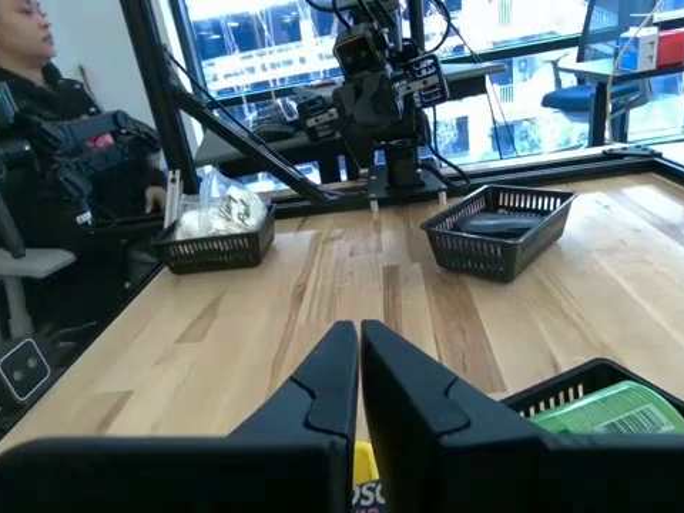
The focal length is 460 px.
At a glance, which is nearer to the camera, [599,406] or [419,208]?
[599,406]

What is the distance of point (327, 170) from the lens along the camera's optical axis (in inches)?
44.99

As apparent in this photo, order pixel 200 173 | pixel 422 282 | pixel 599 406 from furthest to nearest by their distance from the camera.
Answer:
1. pixel 200 173
2. pixel 422 282
3. pixel 599 406

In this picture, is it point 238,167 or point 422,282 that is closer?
point 422,282

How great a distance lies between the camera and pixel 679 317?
1.266 ft

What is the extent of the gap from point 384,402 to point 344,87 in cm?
52.3

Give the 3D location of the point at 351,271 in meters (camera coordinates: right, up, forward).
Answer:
(0.010, -0.018, 0.555)

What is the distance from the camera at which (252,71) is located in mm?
3440

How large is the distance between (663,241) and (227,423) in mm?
479

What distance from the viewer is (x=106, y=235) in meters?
0.826

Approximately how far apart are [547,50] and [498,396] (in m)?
3.599

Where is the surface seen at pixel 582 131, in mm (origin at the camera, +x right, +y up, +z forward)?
(1672, 870, 3295)

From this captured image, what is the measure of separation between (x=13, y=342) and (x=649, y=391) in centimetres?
46.6

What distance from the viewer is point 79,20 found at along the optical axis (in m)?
3.004

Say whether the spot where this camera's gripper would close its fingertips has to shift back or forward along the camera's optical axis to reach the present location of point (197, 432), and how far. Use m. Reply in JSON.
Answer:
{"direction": "forward", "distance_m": 0.233}

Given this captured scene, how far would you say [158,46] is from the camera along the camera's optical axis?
0.674m

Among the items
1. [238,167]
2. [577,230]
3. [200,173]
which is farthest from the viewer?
[238,167]

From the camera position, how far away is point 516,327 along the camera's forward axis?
40.6 centimetres

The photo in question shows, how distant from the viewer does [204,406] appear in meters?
0.367

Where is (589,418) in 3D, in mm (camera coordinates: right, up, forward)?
(111, -73, 213)

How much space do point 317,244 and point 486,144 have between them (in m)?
3.158

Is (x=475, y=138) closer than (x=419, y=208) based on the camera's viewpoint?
No

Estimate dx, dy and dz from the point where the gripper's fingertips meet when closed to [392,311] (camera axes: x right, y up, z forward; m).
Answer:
(0.044, -0.036, 0.351)

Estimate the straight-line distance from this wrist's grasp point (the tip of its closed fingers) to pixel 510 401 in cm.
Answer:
18.0

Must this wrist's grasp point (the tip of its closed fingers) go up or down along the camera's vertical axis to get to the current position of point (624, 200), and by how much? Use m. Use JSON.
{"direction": "up", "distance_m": 0.093}

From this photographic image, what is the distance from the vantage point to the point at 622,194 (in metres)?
0.646

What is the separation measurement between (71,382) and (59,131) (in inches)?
20.92
